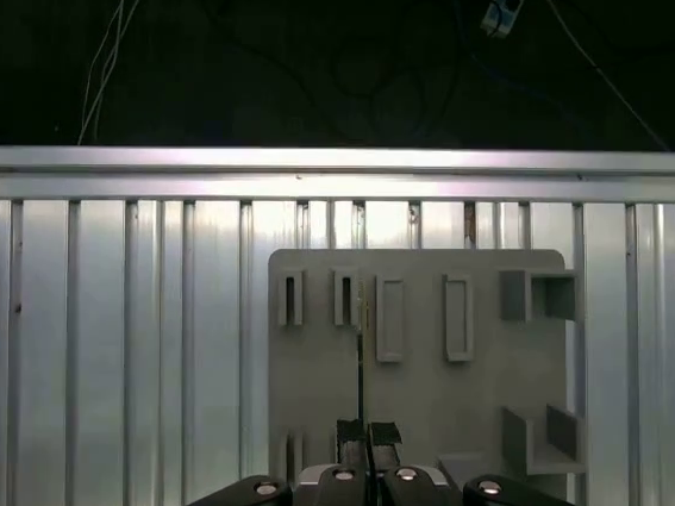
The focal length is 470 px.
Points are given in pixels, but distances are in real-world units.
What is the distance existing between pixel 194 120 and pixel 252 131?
0.147 meters

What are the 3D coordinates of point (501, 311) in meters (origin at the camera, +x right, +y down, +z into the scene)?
(0.115, 0.041, 0.329)

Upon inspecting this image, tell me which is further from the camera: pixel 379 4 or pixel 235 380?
pixel 379 4

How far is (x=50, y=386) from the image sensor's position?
31.9 centimetres

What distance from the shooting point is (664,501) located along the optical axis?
1.095 feet

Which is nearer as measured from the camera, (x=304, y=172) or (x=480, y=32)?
(x=304, y=172)

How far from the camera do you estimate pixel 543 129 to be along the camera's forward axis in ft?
3.972

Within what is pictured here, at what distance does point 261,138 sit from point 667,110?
105.5 cm

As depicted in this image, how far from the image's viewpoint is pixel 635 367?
33.9 cm

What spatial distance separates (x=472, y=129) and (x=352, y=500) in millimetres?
1211

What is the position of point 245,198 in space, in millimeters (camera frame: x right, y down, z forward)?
(-65, -39, 335)

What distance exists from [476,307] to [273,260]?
0.145 metres

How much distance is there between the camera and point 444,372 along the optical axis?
32.4cm

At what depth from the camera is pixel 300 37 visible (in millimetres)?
1194

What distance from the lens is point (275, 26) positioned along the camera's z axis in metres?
1.194

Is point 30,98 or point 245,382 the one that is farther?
point 30,98

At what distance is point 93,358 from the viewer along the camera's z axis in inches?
12.64

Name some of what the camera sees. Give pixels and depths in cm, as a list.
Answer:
- fixture (420, 385): 32.3 cm
